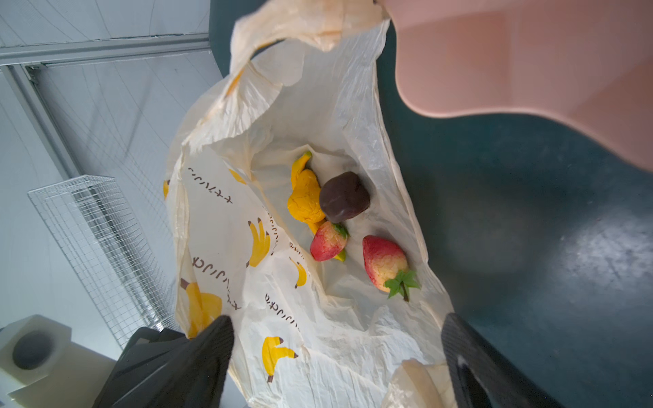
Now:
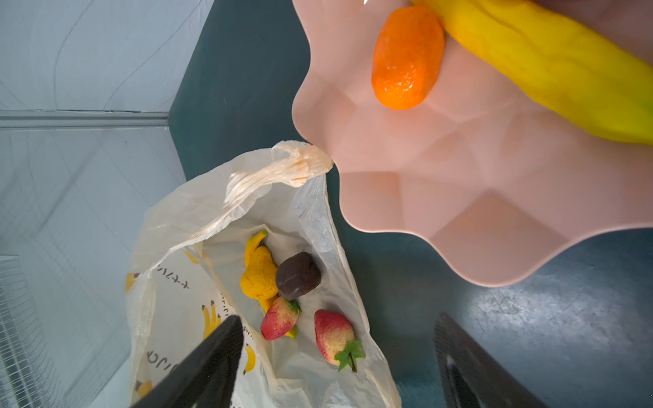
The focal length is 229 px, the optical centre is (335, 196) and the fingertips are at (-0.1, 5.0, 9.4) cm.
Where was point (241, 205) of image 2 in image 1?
[259, 88]
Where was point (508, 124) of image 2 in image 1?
out of view
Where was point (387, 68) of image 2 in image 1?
out of view
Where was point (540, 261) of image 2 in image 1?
out of view
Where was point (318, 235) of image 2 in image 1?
[366, 148]
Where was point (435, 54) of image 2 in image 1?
out of view
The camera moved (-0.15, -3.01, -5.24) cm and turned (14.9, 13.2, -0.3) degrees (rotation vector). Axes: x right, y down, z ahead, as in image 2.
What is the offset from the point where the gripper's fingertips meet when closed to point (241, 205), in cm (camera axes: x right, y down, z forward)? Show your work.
Same point in image 1: (259, 88)
Lens distortion: small, but non-square pixels can throw off triangulation
Depth by eye ≈ 18.4 cm
Right of the camera = (x − centre x) × depth ÷ focal length = (241 − 335) × 18.4 ÷ 229 = -7.6 cm
Down from the camera = (y − centre y) × depth ÷ focal length = (205 − 196) × 18.4 ÷ 229 = 0.7 cm
Offset = (right, down, depth) − fingertips = (-7.6, 0.7, 18.4) − (-0.1, 5.0, 9.4) = (-7.5, -4.3, 9.0) cm
Would closing now pinch that exact spot? no
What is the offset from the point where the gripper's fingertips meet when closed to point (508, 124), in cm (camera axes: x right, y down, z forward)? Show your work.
Same point in image 1: out of view, so can't triangulate
Depth by eye ≈ 15.1 cm
Right of the camera ≈ 11.4 cm
Down from the camera ≈ -4.4 cm
Offset = (right, down, depth) − fingertips = (11.4, -4.4, 15.1) − (-0.1, 5.0, 9.4) = (11.5, -9.4, 5.7) cm
Would closing now pinch that exact spot? no
